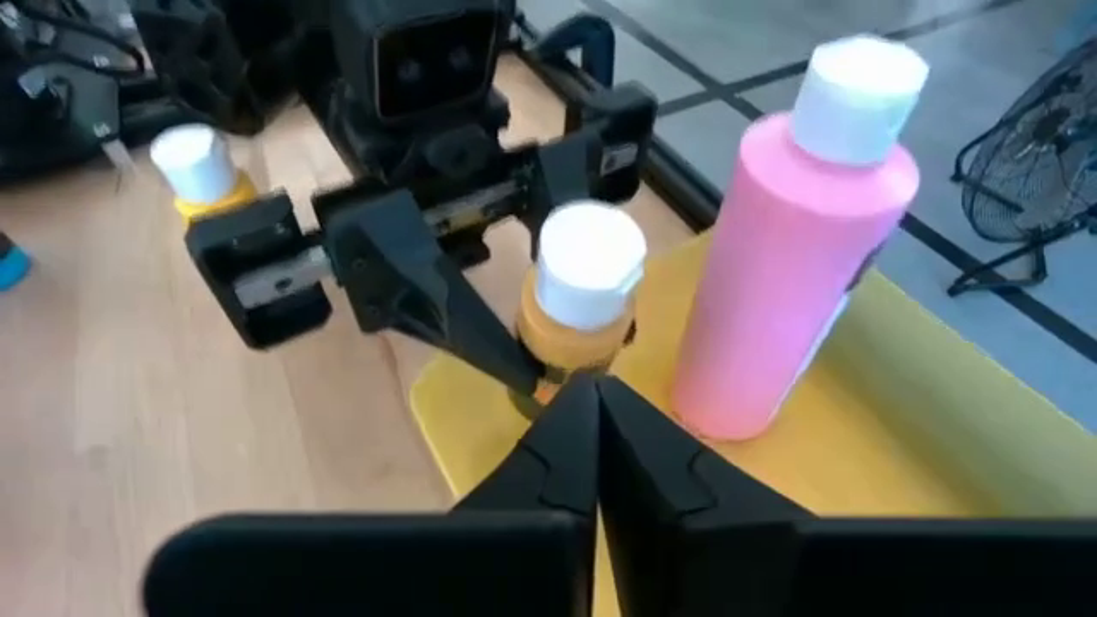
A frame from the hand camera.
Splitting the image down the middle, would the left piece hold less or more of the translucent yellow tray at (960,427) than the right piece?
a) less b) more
a
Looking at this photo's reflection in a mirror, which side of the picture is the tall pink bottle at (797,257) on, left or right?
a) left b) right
a
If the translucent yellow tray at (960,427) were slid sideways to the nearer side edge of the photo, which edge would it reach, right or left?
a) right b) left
a
